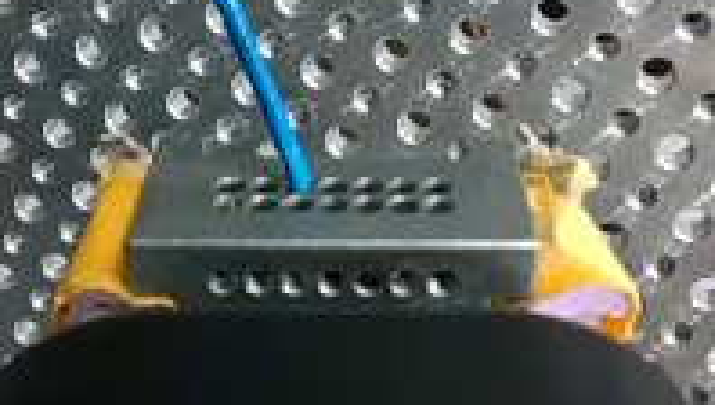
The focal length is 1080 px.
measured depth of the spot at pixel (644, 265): 27.9 cm
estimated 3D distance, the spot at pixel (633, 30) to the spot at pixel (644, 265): 6.3 cm
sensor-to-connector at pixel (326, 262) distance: 11.0 cm
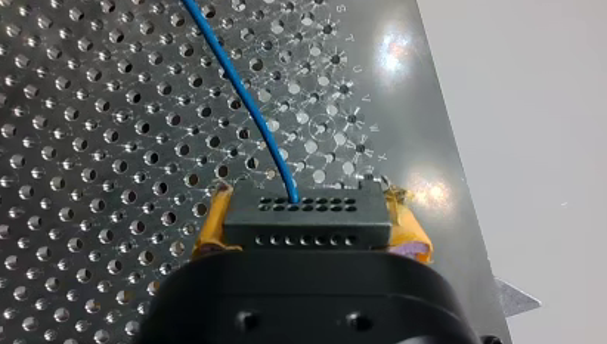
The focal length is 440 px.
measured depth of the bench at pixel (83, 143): 29.4 cm
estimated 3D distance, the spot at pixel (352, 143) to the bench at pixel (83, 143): 17.6 cm
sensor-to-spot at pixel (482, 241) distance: 29.9 cm
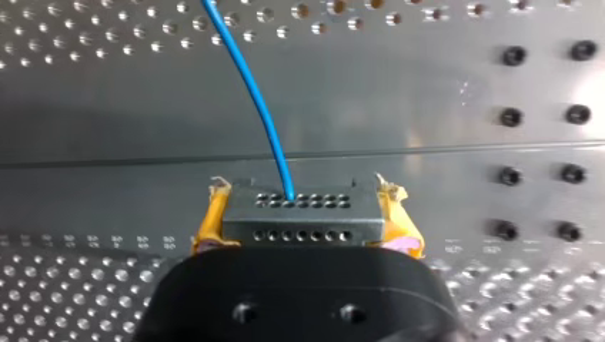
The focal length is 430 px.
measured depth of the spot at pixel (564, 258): 22.9 cm
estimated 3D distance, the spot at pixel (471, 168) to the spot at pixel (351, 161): 6.5 cm
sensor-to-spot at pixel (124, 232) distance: 29.5 cm
